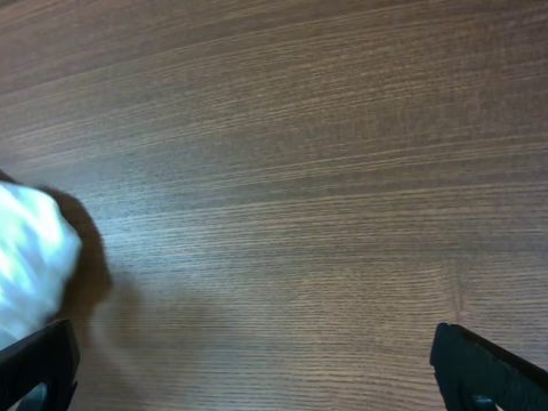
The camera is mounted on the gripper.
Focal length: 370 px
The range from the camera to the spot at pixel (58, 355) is 3 inches.
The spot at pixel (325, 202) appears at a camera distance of 10 inches.
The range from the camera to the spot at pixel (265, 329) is 10 inches.
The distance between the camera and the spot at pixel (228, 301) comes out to 10 inches.
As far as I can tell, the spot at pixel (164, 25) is 12 inches from the camera.
